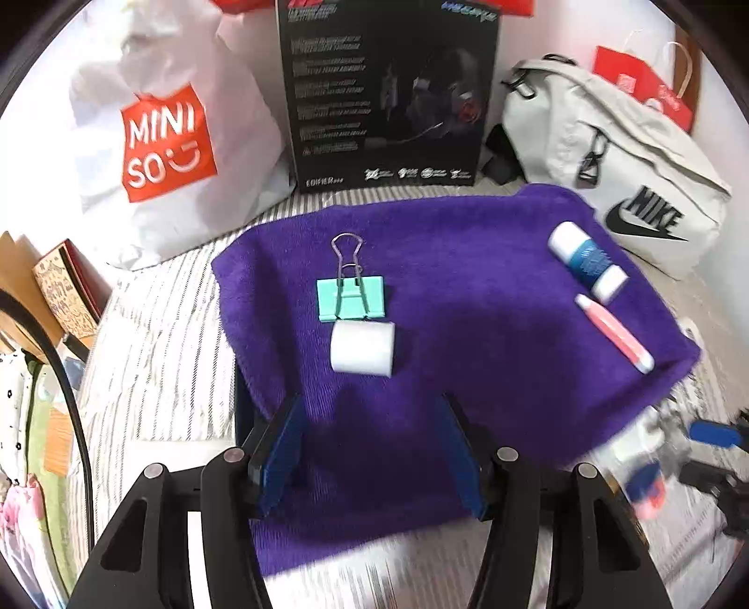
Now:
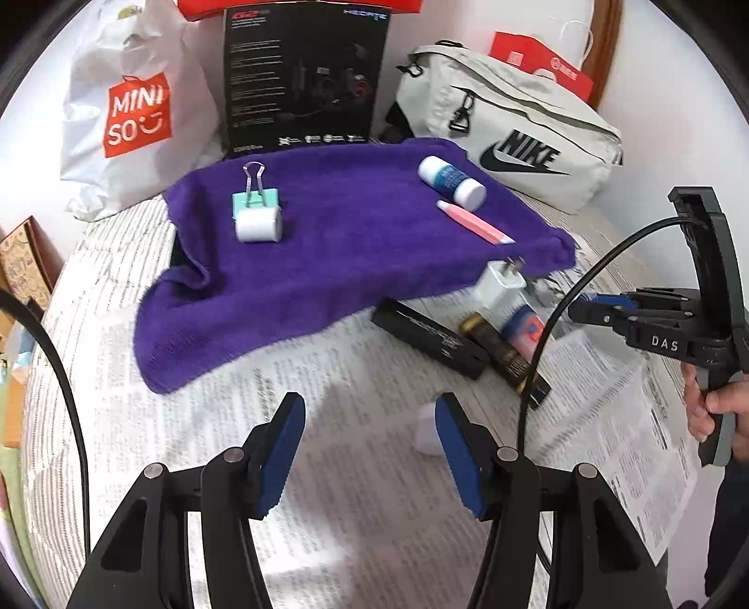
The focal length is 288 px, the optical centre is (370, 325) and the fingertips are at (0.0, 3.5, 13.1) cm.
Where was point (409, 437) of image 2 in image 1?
out of view
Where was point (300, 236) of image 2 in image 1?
[419, 360]
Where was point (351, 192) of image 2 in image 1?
[476, 274]
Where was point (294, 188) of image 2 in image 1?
[398, 263]
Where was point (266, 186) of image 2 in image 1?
[366, 272]
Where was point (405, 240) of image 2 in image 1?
[549, 366]
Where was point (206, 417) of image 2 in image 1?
out of view
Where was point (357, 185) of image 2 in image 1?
[480, 260]
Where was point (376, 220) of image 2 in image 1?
[512, 330]
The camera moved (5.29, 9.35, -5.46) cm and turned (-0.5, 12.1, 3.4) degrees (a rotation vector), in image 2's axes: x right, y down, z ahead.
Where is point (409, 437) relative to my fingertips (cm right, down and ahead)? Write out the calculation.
Match in image 1: out of view, so can't triangulate
Depth by eye ≈ 14.6 cm
Right of the camera ≈ 2.1 cm
Down from the camera ≈ 6.0 cm
From the fingertips = (right, down, depth) - fingertips = (2.1, 6.0, 14.6) - (0.0, 3.5, 13.1) = (2.1, 2.5, 1.5) cm
Between the fingers? no
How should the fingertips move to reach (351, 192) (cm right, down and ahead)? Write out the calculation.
Match in image 1: (476, 274)
Lens distortion: too large to triangulate
Depth by eye ≈ 27.7 cm
Right of the camera ≈ -1.9 cm
Down from the camera ≈ -13.9 cm
From the fingertips = (right, down, depth) - fingertips = (-1.9, -13.9, 27.7) - (0.0, 3.5, 13.1) = (-1.9, -17.4, 14.6) cm
Between the fingers? no
